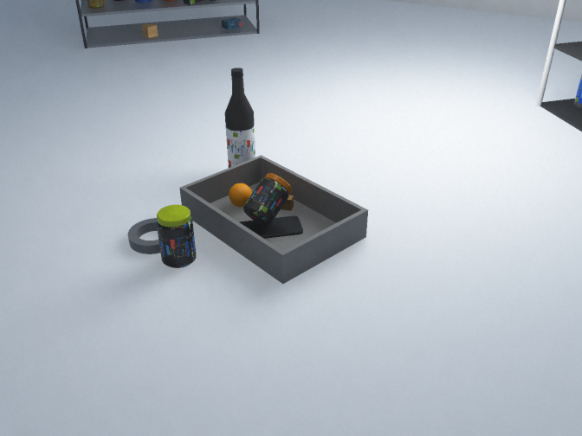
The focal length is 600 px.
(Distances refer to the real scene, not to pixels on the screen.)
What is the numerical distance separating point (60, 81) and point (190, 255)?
4.501ft

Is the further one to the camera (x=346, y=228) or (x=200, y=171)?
(x=200, y=171)

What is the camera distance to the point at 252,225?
1437 millimetres

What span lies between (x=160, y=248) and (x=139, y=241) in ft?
0.27

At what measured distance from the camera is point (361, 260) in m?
1.34

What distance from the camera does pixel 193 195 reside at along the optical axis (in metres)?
1.43

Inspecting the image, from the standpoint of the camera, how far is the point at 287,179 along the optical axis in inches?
60.86

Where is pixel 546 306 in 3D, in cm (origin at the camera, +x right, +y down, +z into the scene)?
(50.3, 17.5, 120.8)

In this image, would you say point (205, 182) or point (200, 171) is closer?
point (205, 182)

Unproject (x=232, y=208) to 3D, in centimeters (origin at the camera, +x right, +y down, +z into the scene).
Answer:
(-14.8, -2.3, 151.6)

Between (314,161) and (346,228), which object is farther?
(314,161)

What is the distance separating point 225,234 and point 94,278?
0.992 ft

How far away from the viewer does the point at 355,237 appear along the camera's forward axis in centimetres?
138.3

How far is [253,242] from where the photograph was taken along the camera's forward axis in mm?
1296

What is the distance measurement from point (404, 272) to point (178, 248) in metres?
0.48

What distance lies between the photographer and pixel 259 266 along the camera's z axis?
131.5 cm

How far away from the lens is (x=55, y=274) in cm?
129.4
